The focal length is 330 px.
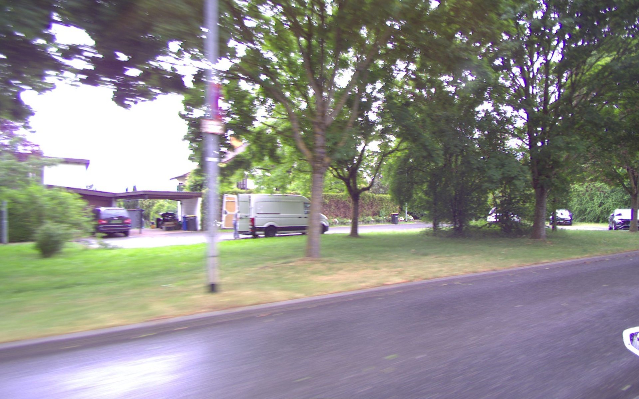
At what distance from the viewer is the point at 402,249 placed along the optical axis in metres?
10.1

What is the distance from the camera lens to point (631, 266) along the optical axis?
26.6 feet

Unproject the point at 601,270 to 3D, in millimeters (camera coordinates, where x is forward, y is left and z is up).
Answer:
(7509, -6413, -1519)

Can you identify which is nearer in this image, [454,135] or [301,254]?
[301,254]

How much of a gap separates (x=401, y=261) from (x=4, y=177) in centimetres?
1410

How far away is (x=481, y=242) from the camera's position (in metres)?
12.5

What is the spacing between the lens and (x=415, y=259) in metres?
8.31

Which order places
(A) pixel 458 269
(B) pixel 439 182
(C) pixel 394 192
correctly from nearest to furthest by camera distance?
(A) pixel 458 269
(B) pixel 439 182
(C) pixel 394 192

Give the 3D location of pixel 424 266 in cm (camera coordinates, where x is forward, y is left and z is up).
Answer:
(724, -226, -137)

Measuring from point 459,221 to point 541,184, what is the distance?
4.44 m

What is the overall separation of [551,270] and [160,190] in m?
21.4

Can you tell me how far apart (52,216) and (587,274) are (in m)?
15.7

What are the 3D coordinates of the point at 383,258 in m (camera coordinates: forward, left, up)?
(8.40, -1.59, -1.39)

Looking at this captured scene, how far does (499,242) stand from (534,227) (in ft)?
8.97

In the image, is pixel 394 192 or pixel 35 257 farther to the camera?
pixel 394 192

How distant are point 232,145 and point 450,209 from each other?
1196 cm

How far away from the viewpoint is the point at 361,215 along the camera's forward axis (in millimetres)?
32669

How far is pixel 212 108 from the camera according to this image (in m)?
5.01

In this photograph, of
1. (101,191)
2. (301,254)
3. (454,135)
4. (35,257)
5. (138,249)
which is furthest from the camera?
(101,191)

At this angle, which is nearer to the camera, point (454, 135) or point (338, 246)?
point (338, 246)

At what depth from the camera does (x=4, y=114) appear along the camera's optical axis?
21.8ft

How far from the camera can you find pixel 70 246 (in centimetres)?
1218

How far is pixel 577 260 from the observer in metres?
8.66
